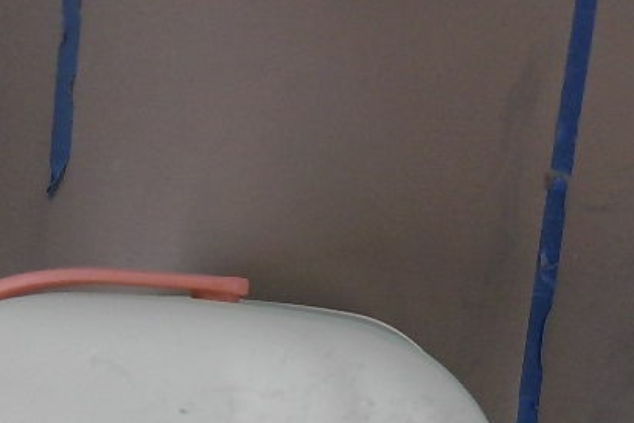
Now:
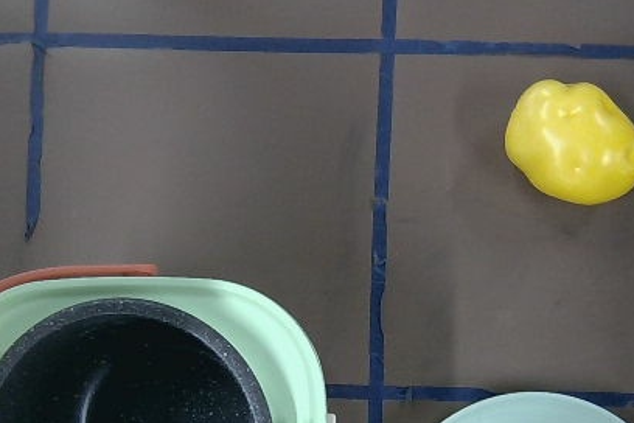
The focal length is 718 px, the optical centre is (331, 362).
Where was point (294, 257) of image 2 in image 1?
[425, 250]
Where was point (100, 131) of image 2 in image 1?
[159, 46]
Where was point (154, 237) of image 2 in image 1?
[227, 206]
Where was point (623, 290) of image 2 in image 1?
out of view
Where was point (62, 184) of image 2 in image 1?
[102, 121]
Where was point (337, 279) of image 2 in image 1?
[485, 286]
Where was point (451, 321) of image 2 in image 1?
out of view
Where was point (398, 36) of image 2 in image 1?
out of view
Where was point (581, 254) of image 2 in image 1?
out of view
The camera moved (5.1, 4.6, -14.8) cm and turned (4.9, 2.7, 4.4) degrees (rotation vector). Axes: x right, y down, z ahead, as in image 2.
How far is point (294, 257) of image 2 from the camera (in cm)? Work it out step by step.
In image 1: (425, 250)
Lens distortion: small
Corrected for the turn = (425, 250) rotated by (-4.9, -2.7, -4.4) degrees = (384, 307)
Shift in x = 384 - 294 = 90 px
Pixels from centre = 384 - 331 = 53 px
Depth = (focal length * move right - pixels from centre * move ahead) / shift = (718 * 5.1 - 53 * (-14.8)) / 90 = (3661.8 - (-784.4)) / 90 = 4446.2 / 90 = 49.4 cm
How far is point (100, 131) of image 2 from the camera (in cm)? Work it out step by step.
In image 1: (159, 46)
Lens distortion: small
Corrected for the turn = (159, 46) rotated by (-4.9, -2.7, -4.4) degrees = (108, 128)
Shift in x = 108 - 100 = 8 px, too small to triangulate
Depth by eye ≈ 50.2 cm
